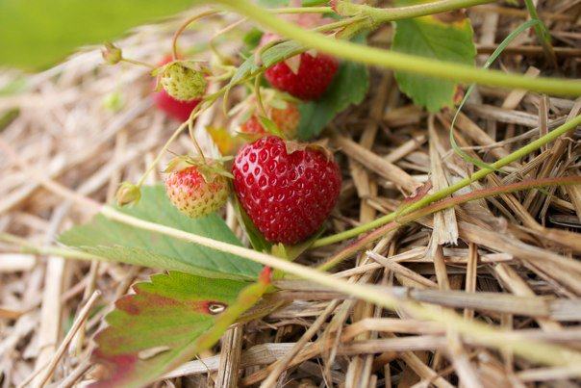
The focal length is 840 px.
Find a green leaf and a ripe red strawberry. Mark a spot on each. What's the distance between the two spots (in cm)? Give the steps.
Green leaf: pixel (162, 245), depth ≈ 26.6 cm
Ripe red strawberry: pixel (286, 188), depth ≈ 24.8 cm
Offset across the image ≈ 4.3 cm
Depth offset = 26.6 - 24.8 = 1.8 cm
Distance = √(offset across the image² + depth offset²) = √(4.3² + 1.8²) = 4.7 cm
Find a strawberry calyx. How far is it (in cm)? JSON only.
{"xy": [200, 166], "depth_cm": 24.6}
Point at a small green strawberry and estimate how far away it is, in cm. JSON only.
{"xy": [197, 186], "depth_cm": 24.8}
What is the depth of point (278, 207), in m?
0.248
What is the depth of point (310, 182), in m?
0.248
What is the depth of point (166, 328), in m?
0.224
